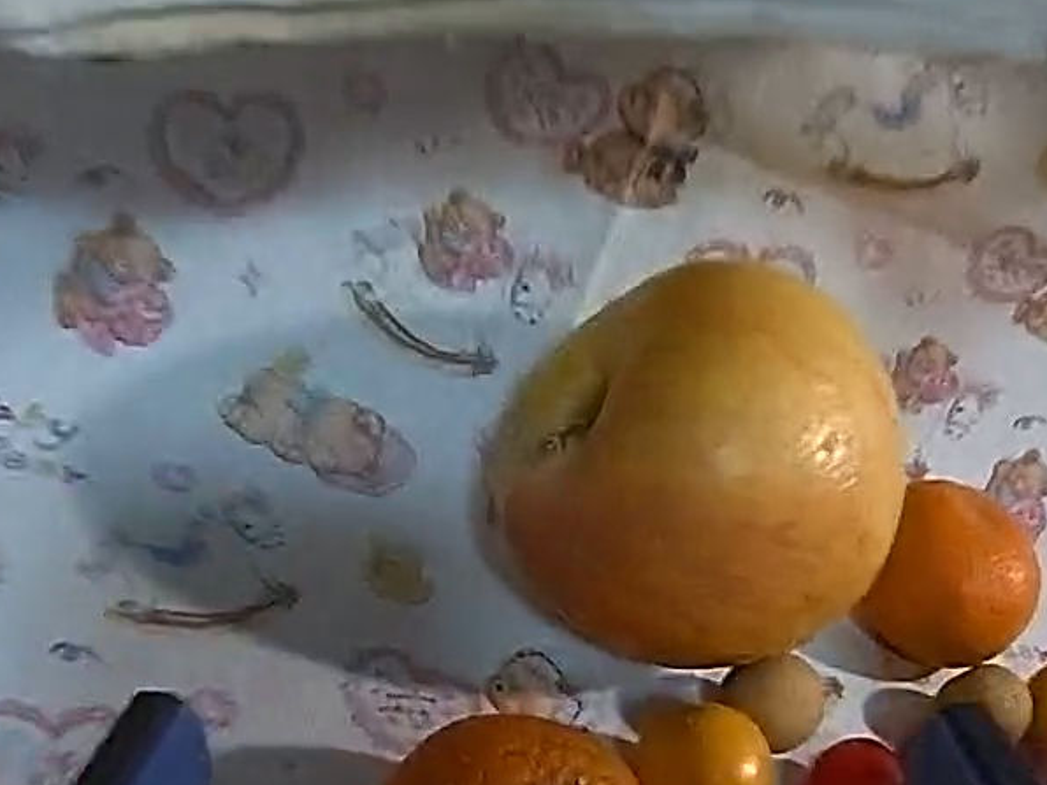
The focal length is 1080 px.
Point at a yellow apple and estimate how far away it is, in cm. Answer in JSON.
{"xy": [696, 471], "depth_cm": 18.8}
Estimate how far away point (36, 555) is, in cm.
21.1
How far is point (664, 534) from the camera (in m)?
0.190
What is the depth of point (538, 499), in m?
0.209
